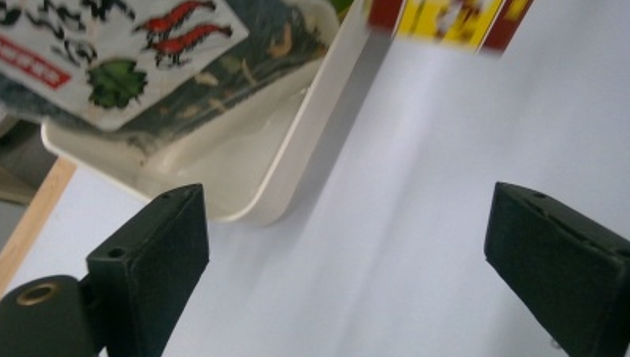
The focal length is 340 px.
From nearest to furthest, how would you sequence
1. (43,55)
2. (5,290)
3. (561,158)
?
(43,55)
(561,158)
(5,290)

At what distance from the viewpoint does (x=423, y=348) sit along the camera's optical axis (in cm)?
18.2

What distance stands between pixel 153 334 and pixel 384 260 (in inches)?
6.07

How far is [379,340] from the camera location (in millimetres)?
190

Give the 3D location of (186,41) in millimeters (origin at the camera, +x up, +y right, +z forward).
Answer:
(67, -64, 167)

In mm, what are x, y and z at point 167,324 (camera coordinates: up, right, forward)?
(-32, -32, 74)

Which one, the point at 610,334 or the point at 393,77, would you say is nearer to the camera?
the point at 610,334

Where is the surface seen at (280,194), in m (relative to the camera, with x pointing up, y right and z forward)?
(-0.010, -0.021, 0.207)

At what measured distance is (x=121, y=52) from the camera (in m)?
0.160

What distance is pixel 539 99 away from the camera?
0.199 metres

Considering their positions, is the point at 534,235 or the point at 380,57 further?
the point at 380,57

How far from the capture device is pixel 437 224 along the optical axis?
0.651ft

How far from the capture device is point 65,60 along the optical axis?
155mm

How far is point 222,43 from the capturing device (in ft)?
0.577

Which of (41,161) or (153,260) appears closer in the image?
(153,260)

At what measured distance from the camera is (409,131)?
0.725 feet

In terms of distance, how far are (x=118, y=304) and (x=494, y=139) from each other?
204 millimetres

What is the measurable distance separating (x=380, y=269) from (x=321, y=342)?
0.182 ft

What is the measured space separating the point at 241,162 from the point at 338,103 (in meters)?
0.084

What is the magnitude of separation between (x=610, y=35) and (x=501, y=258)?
0.615ft

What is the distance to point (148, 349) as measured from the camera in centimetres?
6.6

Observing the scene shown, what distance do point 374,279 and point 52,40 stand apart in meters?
0.199

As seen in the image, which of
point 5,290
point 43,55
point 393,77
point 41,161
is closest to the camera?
point 43,55
